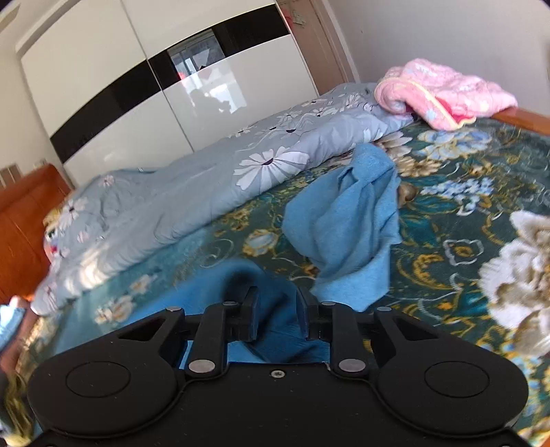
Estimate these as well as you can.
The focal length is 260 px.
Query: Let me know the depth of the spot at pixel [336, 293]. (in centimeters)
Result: 20.6 cm, roughly.
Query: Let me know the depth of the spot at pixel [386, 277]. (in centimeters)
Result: 22.6 cm, roughly.
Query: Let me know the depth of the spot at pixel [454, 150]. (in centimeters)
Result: 39.1 cm, roughly.
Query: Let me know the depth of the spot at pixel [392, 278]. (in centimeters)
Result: 25.3 cm, roughly.
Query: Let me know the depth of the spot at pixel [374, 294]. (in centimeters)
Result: 22.1 cm, roughly.
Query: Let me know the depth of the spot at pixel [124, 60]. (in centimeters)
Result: 128.1 cm, roughly.
